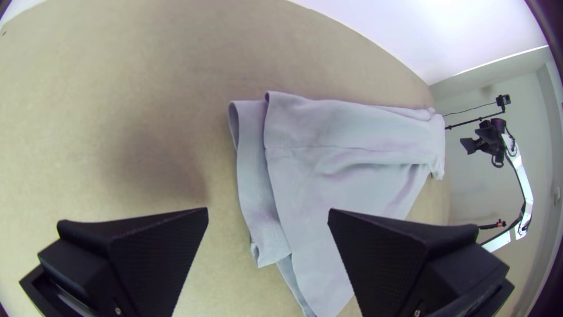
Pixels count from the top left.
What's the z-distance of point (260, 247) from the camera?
approx. 131 mm
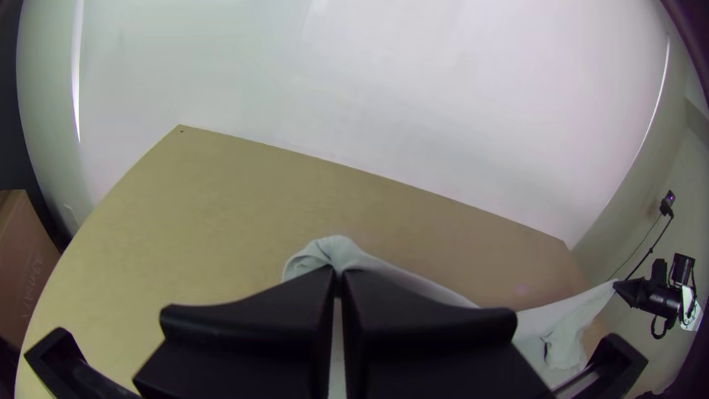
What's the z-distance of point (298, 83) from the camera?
approx. 408 mm
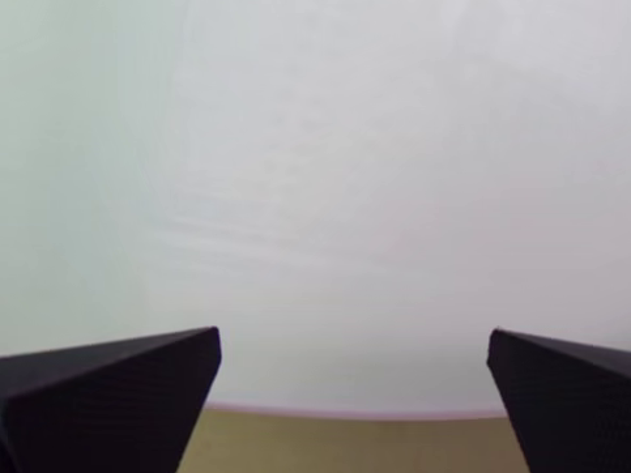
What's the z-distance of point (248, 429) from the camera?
approx. 593 mm
